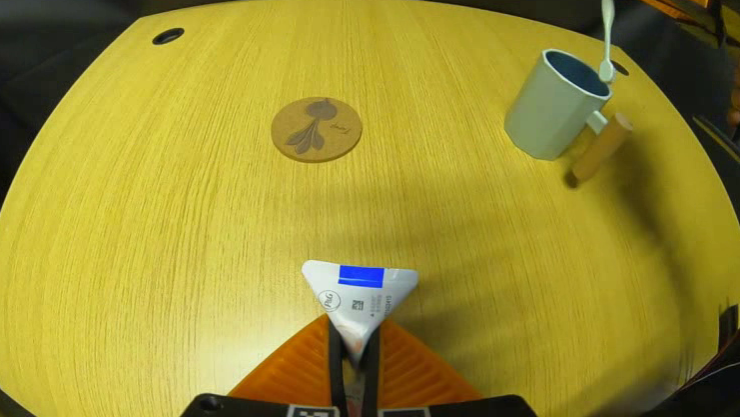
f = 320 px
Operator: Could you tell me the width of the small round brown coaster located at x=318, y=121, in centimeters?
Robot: 7.0cm
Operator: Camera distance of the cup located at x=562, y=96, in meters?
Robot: 0.199m
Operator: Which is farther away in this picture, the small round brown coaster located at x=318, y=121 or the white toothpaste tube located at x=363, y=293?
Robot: the small round brown coaster
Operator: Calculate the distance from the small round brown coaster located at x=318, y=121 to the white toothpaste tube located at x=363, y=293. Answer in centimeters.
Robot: 16.8cm
